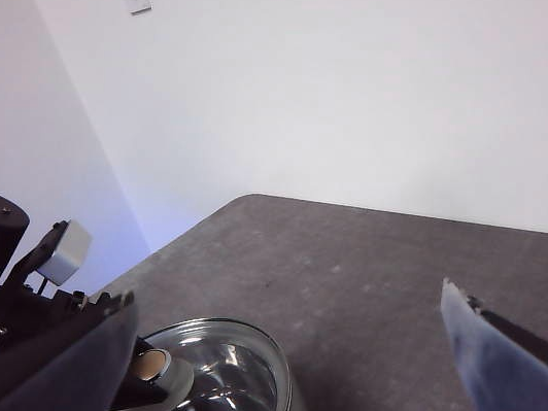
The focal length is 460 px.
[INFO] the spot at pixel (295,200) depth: 107.9 cm
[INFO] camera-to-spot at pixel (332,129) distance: 90.4 cm
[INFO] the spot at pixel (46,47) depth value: 126.2 cm
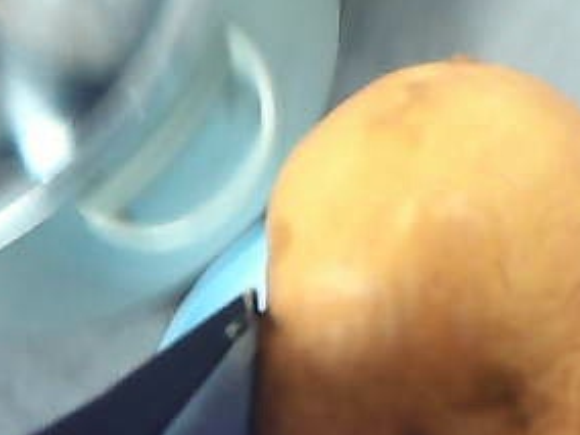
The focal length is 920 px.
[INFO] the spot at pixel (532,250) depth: 10.2 cm
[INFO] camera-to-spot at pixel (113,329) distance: 42.0 cm
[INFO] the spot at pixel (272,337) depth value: 11.4 cm
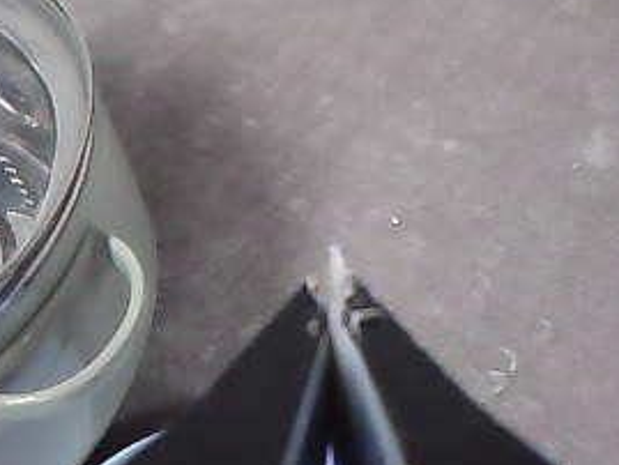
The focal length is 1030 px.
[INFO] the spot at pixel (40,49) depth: 40.4 cm
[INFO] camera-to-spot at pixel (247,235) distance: 51.1 cm
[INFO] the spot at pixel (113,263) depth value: 37.3 cm
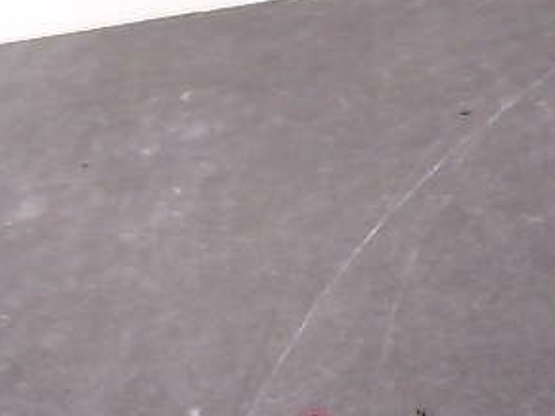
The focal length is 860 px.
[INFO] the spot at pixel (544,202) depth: 41.6 cm
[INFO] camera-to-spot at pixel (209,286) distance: 39.0 cm
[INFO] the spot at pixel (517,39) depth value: 59.8 cm
